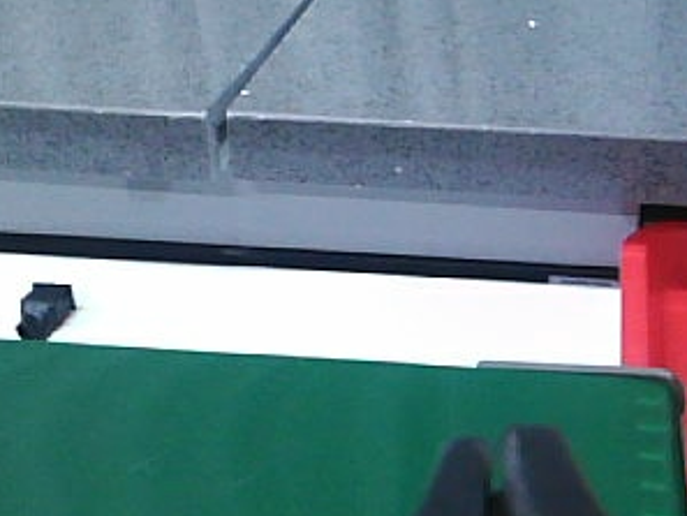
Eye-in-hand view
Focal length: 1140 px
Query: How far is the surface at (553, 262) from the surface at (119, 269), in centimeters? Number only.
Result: 24.4
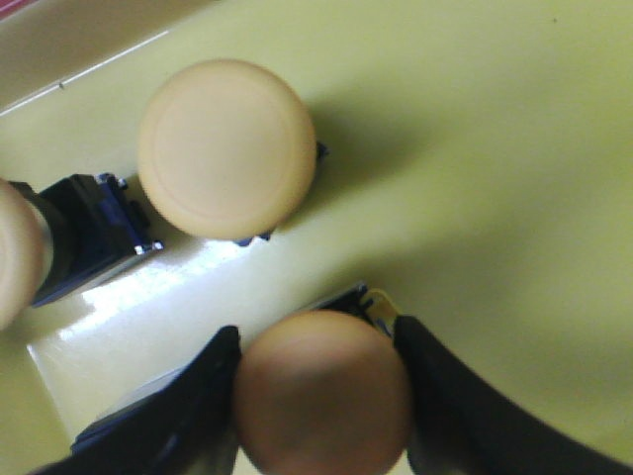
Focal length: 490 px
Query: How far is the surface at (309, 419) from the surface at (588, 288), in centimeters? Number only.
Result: 12.9
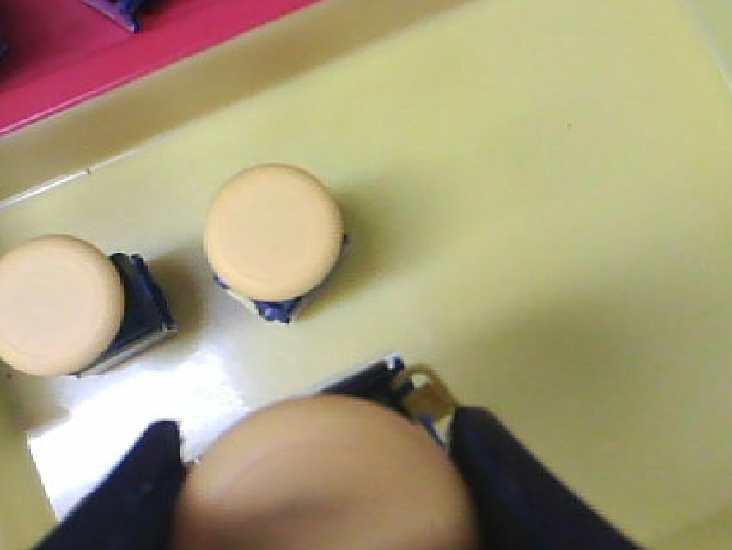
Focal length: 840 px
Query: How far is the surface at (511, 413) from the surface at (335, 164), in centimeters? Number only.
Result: 10.8
